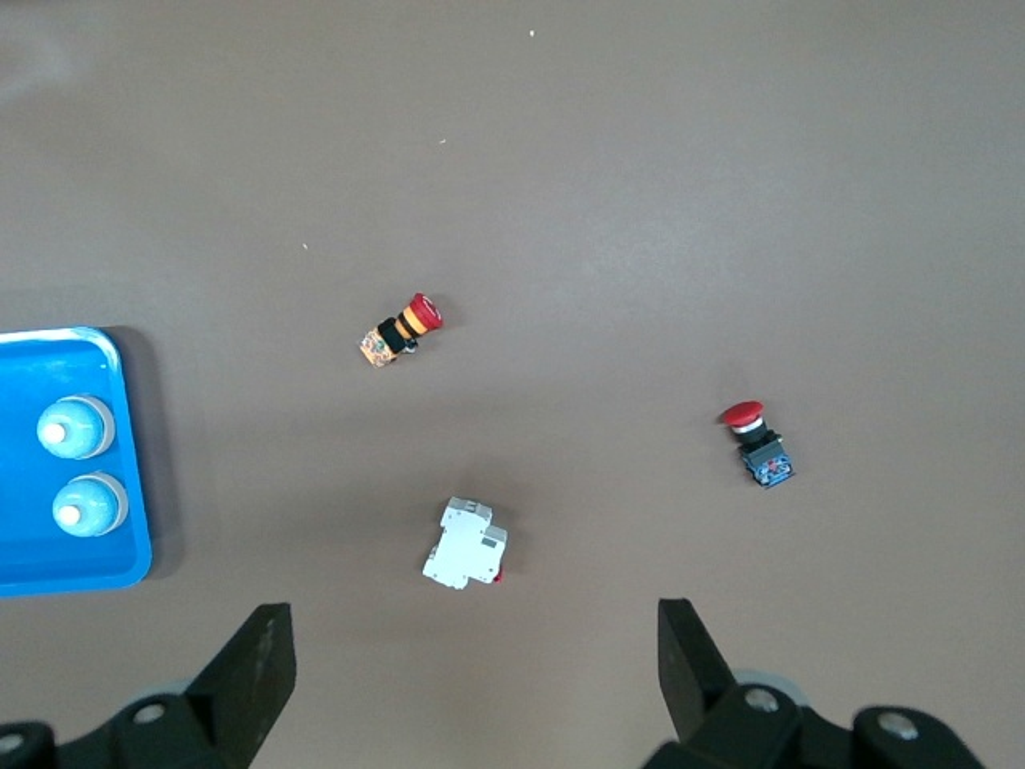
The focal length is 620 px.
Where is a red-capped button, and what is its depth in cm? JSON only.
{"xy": [745, 412], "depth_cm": 57.3}
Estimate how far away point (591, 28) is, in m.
0.56
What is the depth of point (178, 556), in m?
0.65
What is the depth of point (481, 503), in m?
0.62
